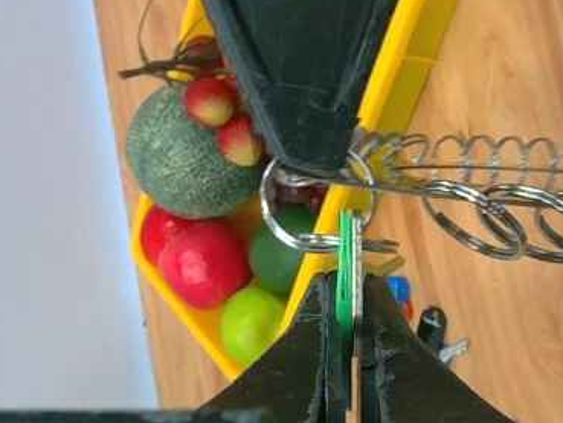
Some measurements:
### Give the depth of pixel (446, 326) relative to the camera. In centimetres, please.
47 cm

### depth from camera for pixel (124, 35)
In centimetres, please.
82 cm

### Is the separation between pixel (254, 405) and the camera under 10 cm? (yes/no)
yes

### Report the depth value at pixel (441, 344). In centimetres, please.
47 cm

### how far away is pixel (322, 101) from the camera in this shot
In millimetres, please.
125 mm

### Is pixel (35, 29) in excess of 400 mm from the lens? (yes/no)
yes

